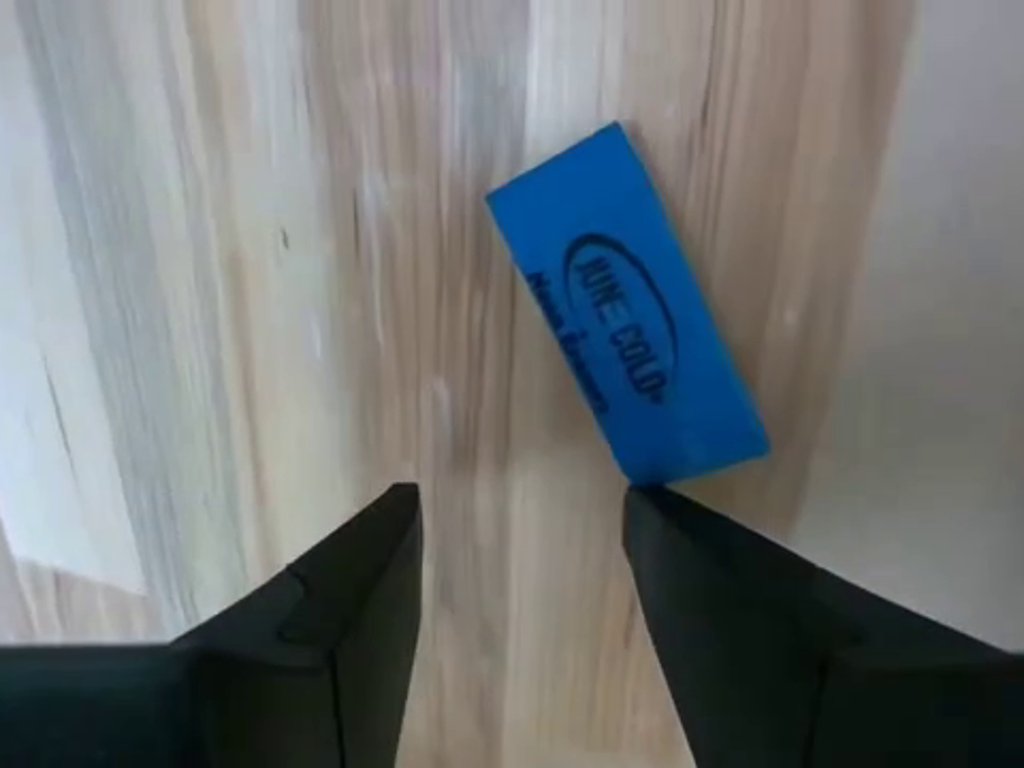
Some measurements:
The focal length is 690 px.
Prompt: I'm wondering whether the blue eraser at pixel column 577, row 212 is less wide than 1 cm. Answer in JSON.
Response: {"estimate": false}

